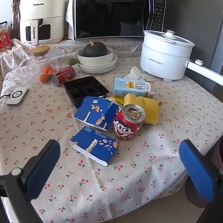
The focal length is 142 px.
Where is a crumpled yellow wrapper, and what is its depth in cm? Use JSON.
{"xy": [148, 106], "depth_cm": 34.6}
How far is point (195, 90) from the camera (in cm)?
54.2
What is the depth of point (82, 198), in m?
0.204
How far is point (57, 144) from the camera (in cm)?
10.2
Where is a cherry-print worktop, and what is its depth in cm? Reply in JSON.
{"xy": [148, 163], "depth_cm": 27.6}
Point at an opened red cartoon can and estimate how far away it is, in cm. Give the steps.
Location: (128, 123)
Edge pixels: (117, 113), (140, 128)
Size in pixels = sqrt((140 - 117)**2 + (128 - 113)**2) = 27 px
True size ~ 5.4 cm
Distance from the camera = focal length * true size / size in pixels = 142 * 5.4 / 27 = 28.4 cm
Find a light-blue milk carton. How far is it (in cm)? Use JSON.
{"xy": [133, 88], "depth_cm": 40.1}
